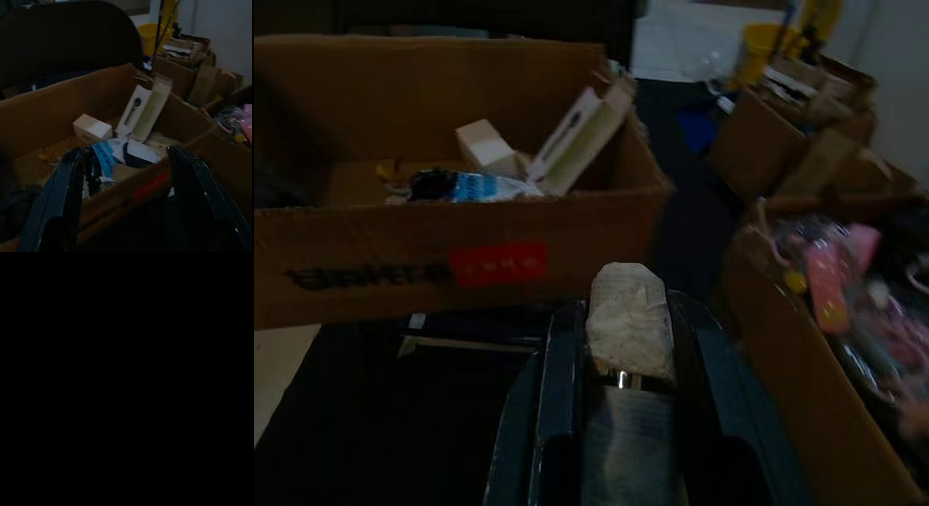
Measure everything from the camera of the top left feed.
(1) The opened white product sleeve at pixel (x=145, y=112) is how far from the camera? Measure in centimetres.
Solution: Roughly 52.1 cm.
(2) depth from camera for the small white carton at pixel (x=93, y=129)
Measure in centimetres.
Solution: Looks like 55.2 cm.
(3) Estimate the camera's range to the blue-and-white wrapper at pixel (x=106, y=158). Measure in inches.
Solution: I'd say 19.7 in.
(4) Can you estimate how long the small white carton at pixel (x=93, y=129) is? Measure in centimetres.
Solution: I'd put the small white carton at pixel (x=93, y=129) at 10.8 cm.
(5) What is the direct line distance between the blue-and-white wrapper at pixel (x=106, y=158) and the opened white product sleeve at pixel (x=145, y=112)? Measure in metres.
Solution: Around 0.144 m, point to point.
